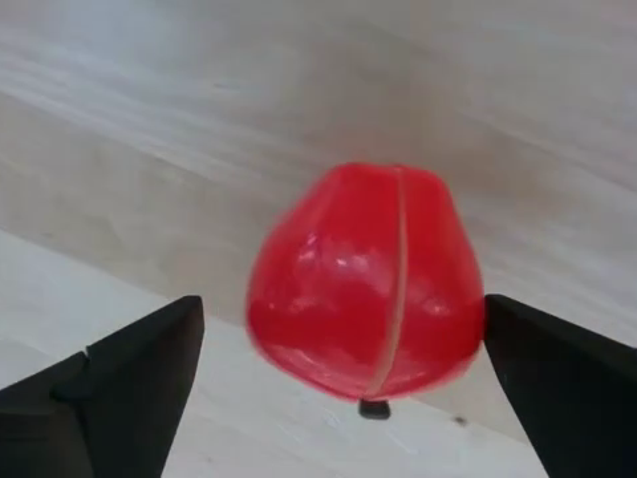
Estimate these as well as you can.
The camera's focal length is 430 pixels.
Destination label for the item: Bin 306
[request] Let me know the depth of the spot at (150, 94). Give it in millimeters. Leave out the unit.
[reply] 128
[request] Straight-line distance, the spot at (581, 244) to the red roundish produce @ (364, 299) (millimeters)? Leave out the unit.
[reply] 78
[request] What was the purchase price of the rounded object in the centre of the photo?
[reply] The photo cannot show its price.
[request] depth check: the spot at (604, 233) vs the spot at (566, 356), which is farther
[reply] spot at (604, 233)
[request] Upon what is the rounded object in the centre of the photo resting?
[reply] The rounded object is resting on a pale, wood-like surface.
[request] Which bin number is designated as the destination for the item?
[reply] Bin 306.
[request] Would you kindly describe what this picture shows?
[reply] The picture shows a glossy, red, roundish object with a lighter seam and a small black tip, lying on a pale, wood-like surface between two black gripper fingers.
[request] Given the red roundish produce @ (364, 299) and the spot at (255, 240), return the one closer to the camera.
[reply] red roundish produce @ (364, 299)
